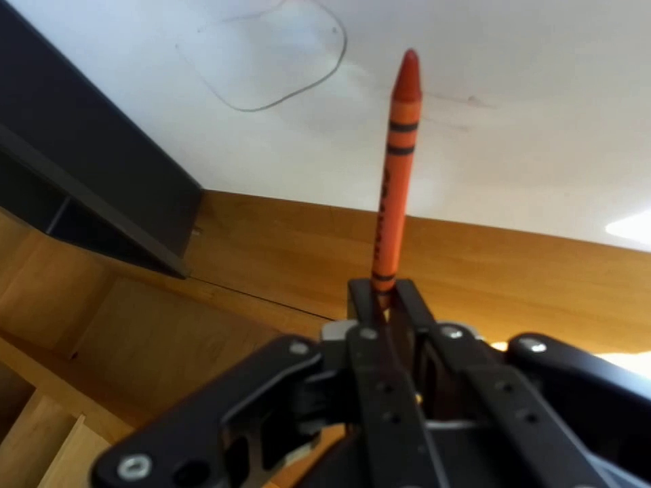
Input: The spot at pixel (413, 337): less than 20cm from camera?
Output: yes
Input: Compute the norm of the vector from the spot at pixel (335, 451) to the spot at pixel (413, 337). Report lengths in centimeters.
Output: about 5.5cm
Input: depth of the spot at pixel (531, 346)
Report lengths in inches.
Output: about 4.8in
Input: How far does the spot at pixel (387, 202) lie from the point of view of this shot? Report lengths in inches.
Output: about 5.6in
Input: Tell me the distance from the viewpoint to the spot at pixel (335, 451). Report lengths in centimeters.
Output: about 9.0cm
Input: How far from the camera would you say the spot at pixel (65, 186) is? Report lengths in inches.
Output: about 7.9in
